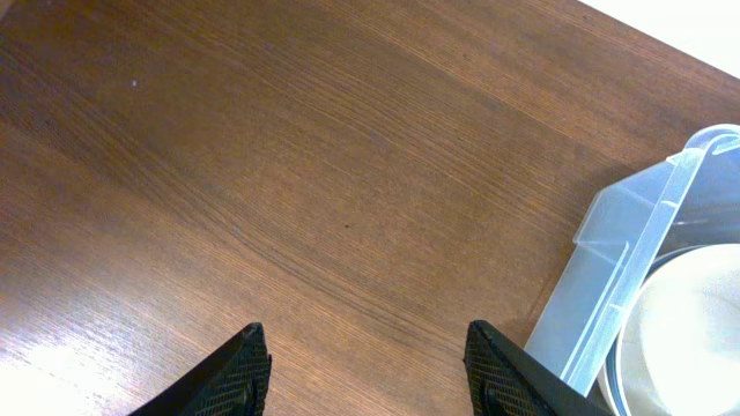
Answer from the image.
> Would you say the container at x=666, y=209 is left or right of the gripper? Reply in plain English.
Right, no doubt.
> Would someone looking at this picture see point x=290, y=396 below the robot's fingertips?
Yes.
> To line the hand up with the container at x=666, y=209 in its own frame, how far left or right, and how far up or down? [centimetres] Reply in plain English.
It's 20.3 cm right and 4.0 cm down.
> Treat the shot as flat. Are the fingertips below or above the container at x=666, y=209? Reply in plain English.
In the shot, the fingertips are below the container at x=666, y=209.
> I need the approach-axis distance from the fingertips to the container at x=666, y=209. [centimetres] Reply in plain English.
About 15.8 cm along the axis.
